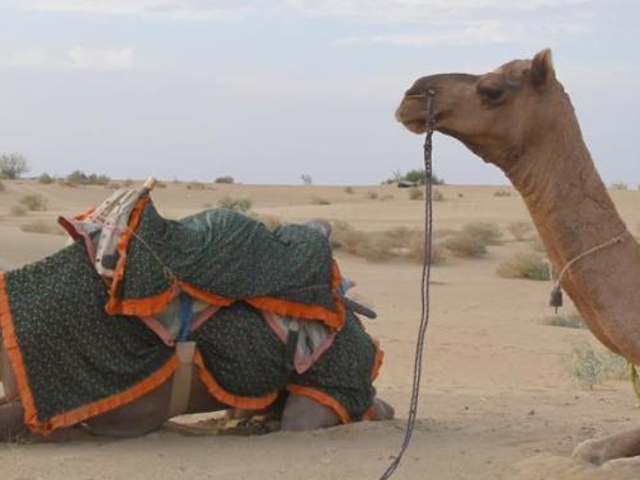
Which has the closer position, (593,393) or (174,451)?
(174,451)

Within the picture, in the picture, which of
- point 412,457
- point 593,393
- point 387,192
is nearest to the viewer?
point 412,457

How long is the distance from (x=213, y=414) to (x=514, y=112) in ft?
12.3

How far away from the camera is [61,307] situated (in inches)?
291

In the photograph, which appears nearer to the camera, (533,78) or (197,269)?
(533,78)

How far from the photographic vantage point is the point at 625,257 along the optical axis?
20.5 feet

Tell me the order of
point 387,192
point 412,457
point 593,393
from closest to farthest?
point 412,457 → point 593,393 → point 387,192

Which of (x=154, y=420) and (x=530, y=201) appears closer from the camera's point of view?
(x=530, y=201)

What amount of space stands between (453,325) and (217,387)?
32.2ft

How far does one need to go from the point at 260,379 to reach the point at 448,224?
27575 millimetres

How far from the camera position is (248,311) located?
7.70 m

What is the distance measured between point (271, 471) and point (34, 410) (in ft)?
4.39

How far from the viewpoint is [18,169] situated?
5815 cm

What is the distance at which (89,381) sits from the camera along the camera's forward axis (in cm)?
743

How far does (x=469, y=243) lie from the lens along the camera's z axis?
90.8ft

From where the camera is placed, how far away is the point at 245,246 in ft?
25.2

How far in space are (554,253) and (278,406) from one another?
244 cm

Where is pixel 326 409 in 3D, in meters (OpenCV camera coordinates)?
(0.04, 0.94, 8.05)

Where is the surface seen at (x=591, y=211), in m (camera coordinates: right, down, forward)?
(1.17, -0.12, 6.16)

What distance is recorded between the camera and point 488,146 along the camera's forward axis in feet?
19.8

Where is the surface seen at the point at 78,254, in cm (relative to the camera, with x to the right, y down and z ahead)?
(-126, 7, 757)

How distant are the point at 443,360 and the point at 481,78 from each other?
27.3 feet

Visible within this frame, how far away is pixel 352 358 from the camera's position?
812cm
